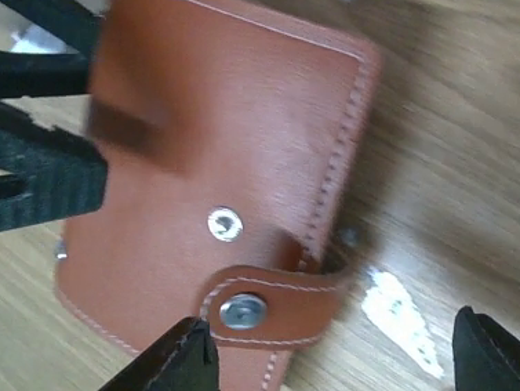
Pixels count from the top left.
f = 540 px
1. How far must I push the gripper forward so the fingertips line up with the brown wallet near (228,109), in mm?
~46 millimetres
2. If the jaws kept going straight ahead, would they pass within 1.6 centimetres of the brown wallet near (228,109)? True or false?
false
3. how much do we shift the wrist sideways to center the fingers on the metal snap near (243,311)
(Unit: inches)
left by 0.8 inches
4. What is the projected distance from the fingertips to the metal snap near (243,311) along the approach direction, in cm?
~1.7 centimetres
